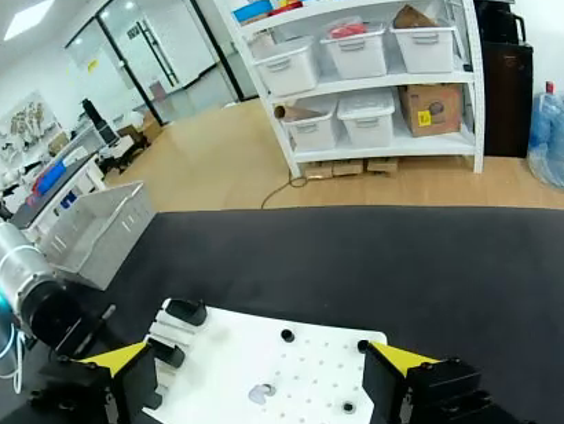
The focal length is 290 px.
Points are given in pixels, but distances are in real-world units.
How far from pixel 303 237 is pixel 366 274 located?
0.359ft

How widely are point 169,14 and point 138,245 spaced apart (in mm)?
3860

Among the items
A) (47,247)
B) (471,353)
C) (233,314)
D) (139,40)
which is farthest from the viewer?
(139,40)

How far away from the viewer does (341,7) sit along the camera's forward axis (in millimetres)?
1076

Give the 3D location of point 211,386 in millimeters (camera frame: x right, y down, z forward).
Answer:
(-74, 182, 261)

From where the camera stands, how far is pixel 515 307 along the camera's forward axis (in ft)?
0.702

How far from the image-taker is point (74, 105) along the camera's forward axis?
387.5 centimetres

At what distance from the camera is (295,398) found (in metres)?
0.228

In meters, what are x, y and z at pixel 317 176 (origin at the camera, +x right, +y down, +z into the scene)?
(0.220, -0.222, 1.819)

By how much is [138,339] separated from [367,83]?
1.394 meters

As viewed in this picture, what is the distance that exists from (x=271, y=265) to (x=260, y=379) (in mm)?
154

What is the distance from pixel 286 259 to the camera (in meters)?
0.372

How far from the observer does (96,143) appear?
380.5 centimetres

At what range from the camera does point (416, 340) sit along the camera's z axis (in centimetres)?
23.6

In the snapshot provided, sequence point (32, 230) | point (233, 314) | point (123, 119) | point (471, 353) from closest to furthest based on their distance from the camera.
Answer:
point (471, 353) < point (233, 314) < point (32, 230) < point (123, 119)

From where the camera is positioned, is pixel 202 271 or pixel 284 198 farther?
pixel 284 198

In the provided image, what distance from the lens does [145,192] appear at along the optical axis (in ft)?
1.856

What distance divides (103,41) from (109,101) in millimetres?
1128

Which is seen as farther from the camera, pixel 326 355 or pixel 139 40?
pixel 139 40

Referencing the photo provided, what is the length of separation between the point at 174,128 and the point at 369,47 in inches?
134.06

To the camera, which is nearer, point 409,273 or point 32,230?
point 409,273

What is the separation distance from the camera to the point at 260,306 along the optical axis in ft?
1.082

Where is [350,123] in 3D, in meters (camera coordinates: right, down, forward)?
(0.369, -0.487, 1.506)
